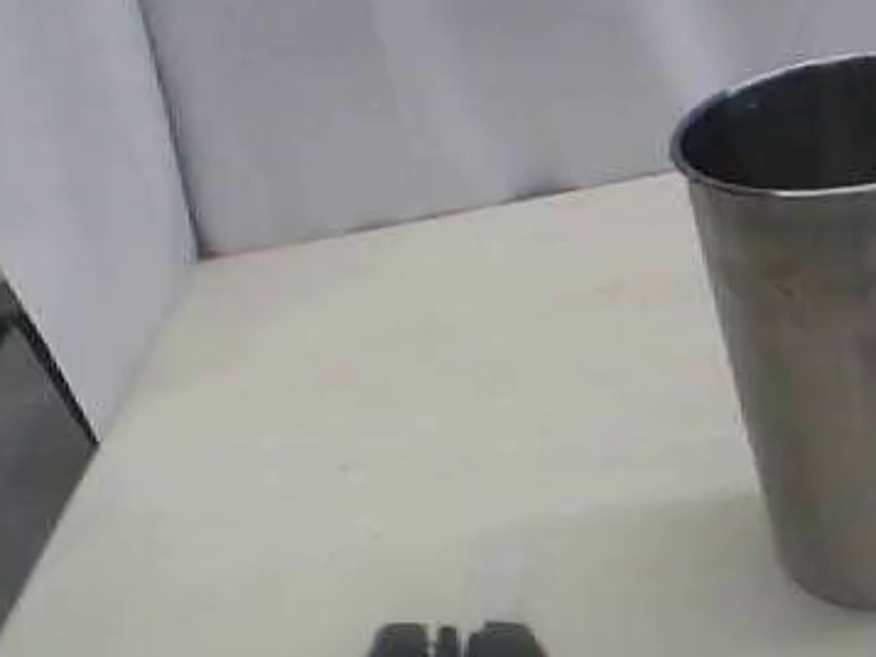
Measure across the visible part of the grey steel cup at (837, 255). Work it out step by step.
Real size ≈ 15.3 cm
Edges: (799, 582), (861, 54)
Size in the image = √((861 − 799)² + (582 − 54)²) = 532 px
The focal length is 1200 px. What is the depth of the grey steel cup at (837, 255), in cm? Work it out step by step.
Distance = focal length × real size ÷ size in the image = 1200 × 15.3 ÷ 532 = 34.5 cm
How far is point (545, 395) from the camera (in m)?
0.492
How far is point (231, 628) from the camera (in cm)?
41.5
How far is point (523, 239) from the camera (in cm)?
61.8
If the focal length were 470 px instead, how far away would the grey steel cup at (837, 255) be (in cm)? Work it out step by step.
Distance = focal length × real size ÷ size in the image = 470 × 15.3 ÷ 532 = 13.5 cm
